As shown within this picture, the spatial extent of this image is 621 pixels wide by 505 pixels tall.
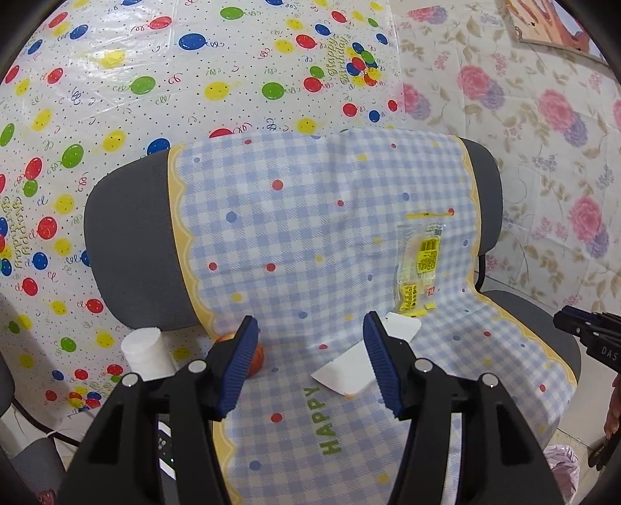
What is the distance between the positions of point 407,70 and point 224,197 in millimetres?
739

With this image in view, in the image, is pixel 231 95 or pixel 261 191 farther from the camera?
pixel 231 95

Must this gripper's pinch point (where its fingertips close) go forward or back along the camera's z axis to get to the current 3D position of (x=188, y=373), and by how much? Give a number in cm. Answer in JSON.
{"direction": "back", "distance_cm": 6.2}

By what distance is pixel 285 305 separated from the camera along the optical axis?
1.207 ft

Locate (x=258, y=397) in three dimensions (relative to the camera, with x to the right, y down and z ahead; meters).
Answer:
(-0.075, 0.198, 0.303)

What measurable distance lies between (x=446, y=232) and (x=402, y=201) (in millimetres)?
122

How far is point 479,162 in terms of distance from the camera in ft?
1.338

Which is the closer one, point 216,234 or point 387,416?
point 387,416

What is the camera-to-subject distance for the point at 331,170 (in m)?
0.336

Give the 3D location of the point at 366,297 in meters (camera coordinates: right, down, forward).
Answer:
(0.102, 0.063, 0.418)

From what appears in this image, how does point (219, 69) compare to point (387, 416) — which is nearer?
point (387, 416)

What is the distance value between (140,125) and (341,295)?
478mm

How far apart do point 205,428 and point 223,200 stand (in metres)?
0.304

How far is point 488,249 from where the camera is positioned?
461 mm

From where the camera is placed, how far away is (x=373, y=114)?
1.901 ft

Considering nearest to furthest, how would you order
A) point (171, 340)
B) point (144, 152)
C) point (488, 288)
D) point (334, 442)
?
1. point (334, 442)
2. point (144, 152)
3. point (171, 340)
4. point (488, 288)

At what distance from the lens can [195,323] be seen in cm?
34.5

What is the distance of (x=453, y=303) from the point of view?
0.454 meters

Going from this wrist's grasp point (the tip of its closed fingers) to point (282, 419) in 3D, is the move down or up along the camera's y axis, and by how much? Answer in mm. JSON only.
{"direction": "down", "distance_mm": 175}

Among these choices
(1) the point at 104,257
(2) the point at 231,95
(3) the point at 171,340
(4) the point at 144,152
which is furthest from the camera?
(3) the point at 171,340

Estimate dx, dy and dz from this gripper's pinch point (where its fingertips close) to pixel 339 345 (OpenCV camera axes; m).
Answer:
(0.052, 0.114, 0.277)

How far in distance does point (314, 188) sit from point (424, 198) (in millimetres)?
211

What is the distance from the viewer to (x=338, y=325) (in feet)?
1.376

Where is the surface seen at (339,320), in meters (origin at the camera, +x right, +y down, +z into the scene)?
(0.053, 0.104, 0.416)

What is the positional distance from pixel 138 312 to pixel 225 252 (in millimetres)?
181

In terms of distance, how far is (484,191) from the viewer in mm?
416

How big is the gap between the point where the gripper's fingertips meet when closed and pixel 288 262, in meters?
0.216
